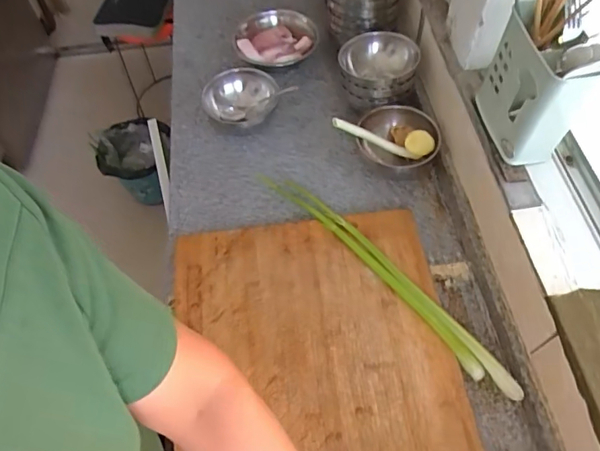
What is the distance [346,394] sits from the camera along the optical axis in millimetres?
648

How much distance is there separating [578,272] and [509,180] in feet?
0.505

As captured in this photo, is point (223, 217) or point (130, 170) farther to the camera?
point (130, 170)

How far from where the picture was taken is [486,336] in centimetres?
71.3

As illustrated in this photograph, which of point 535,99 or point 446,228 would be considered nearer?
point 535,99

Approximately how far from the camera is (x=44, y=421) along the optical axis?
9.83 inches

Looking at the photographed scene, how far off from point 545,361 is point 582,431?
0.090m

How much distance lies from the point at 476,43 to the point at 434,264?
0.351 m

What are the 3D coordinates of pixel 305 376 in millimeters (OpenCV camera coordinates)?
(7, 208, 660)

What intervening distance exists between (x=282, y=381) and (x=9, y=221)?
19.15 inches

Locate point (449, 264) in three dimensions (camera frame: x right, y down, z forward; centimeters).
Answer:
(23.9, 6.3, 76.7)

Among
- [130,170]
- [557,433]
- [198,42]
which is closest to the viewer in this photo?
[557,433]

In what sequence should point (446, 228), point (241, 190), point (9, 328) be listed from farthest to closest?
point (241, 190), point (446, 228), point (9, 328)

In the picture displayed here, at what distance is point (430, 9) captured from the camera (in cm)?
90.4

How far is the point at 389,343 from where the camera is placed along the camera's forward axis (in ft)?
2.236

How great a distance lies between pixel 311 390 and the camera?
25.62 inches

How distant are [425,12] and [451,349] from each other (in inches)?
24.79

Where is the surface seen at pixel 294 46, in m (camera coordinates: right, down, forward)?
(-0.012, -0.385, 1.027)

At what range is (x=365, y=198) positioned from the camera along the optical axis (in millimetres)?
842

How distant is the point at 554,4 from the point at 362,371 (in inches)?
21.14

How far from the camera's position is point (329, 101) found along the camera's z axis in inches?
39.64

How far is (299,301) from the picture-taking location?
2.353ft

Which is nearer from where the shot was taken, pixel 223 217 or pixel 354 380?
pixel 354 380
